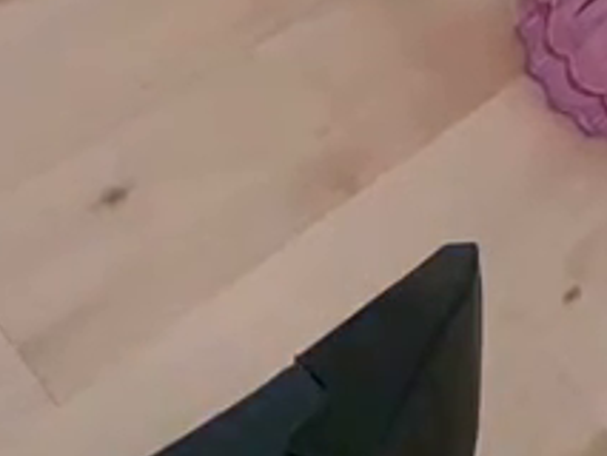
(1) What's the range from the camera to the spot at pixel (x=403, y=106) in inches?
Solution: 10.1 inches
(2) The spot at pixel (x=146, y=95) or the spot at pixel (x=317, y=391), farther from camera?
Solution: the spot at pixel (x=146, y=95)
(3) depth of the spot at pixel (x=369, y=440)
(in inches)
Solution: 2.6 inches
